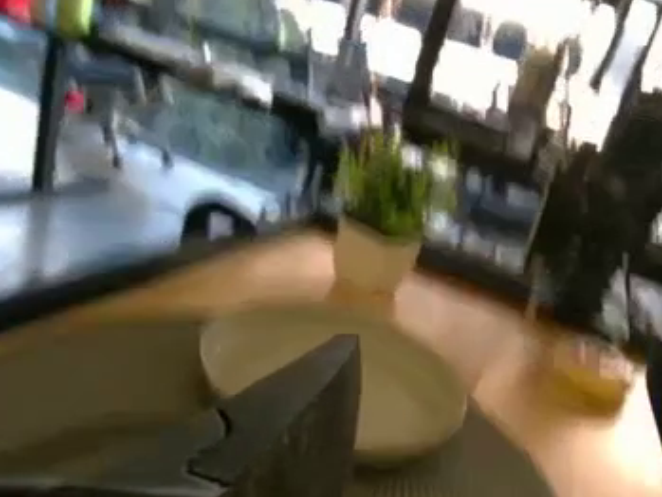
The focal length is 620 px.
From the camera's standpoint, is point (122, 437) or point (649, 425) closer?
point (649, 425)

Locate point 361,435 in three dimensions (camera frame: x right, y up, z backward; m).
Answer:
(0.021, -0.124, -0.408)

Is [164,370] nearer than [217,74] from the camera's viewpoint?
Yes

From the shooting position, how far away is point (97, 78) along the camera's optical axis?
9.285ft

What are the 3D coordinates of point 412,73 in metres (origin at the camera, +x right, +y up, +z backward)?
(0.150, 0.318, -1.106)

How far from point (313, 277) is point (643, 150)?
359mm

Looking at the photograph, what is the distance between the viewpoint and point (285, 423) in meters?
0.072

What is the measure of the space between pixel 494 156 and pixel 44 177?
1.992 metres

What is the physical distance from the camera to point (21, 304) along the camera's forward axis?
447 millimetres

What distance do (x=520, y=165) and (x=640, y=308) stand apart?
1.162ft

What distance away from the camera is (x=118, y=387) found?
40.5 cm

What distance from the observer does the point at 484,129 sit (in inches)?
42.55

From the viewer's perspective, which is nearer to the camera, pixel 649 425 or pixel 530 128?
pixel 649 425

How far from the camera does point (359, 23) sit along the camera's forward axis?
2843 millimetres

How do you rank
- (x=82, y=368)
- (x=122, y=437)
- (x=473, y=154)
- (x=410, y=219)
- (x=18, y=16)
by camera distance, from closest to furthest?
(x=122, y=437) < (x=82, y=368) < (x=410, y=219) < (x=473, y=154) < (x=18, y=16)

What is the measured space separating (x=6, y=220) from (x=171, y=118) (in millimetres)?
1143

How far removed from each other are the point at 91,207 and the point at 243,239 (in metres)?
2.101

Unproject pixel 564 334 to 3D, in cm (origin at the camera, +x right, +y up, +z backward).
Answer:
(27.8, -10.3, -69.7)

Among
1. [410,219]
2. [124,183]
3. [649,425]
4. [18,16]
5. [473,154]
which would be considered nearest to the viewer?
[649,425]

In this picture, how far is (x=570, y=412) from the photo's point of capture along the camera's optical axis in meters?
0.515

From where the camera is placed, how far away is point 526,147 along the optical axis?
105.4 centimetres

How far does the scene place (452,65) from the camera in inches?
43.36

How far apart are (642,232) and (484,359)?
197 mm
